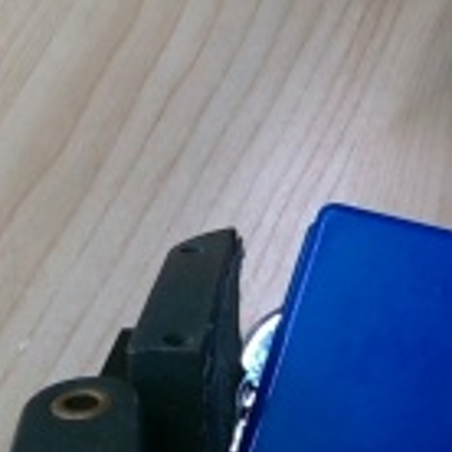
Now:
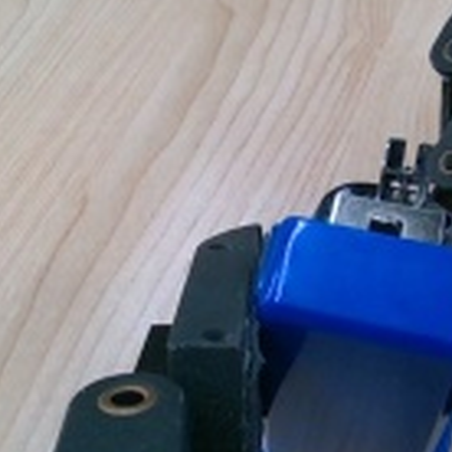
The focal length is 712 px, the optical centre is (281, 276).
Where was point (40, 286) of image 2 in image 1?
out of view
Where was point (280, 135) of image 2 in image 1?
[233, 143]
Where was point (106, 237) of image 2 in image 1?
out of view
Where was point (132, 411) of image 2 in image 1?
on the gripper
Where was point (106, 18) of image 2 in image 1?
out of view
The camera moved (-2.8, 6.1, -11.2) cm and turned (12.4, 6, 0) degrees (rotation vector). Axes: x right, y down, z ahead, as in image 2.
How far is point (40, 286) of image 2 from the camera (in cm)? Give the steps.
In image 1: out of view, so can't triangulate
Depth ≈ 23.7 cm
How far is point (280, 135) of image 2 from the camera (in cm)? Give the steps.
In image 1: (233, 143)
Lens distortion: small
Without the rotation = (233, 143) rotated by (-12.4, -6, 0) degrees = (158, 298)
Shift in y = 298 - 135 = 163 px
Pixels from centre = 298 - 276 = 22 px
Depth = (focal length · move down - pixels from centre · move ahead) / shift = (712 · 6.1 - 22 · (-11.2)) / 163 = (4343.2 - (-246.4)) / 163 = 4589.6 / 163 = 28.2 cm
